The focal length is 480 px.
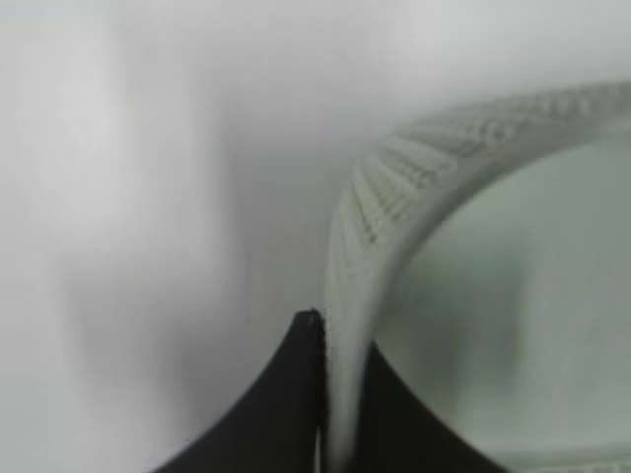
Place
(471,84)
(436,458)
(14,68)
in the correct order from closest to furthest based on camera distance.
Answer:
(436,458) → (14,68) → (471,84)

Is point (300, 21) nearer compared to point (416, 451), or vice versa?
point (416, 451)

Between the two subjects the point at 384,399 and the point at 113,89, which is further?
the point at 113,89

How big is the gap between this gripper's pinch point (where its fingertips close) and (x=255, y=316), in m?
0.05

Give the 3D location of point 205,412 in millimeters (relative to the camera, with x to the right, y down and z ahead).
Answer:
(-39, 69, 175)

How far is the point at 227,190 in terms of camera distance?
15.0 cm

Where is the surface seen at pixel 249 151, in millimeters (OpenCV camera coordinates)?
(-20, -21, 148)

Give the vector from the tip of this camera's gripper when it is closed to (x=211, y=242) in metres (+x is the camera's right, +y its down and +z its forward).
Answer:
(-0.036, -0.028, 0.035)

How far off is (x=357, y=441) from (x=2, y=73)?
127mm

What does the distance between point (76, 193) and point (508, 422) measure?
164 mm

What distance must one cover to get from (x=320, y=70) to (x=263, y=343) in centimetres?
9.4

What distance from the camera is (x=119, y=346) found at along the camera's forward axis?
0.16m

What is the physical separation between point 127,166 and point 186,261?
0.04 metres

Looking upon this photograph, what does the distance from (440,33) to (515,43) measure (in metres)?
0.03

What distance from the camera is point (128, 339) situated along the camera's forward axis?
15.9 centimetres

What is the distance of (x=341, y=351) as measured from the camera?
96 millimetres

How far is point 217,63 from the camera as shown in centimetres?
13.8

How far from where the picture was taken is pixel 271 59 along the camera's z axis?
0.14 metres

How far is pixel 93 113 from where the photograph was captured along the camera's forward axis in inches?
5.36

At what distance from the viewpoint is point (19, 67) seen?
0.13 metres

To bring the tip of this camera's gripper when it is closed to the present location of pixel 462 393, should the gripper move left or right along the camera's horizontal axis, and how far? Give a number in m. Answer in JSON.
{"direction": "right", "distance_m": 0.049}

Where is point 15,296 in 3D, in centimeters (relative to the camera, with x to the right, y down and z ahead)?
(-9.1, 2.3, 14.8)

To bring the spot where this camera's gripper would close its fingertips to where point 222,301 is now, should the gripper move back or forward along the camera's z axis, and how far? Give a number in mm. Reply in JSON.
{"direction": "forward", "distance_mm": 42}

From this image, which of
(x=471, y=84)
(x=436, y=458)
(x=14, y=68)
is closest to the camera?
(x=436, y=458)

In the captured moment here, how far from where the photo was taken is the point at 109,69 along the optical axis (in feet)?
0.44
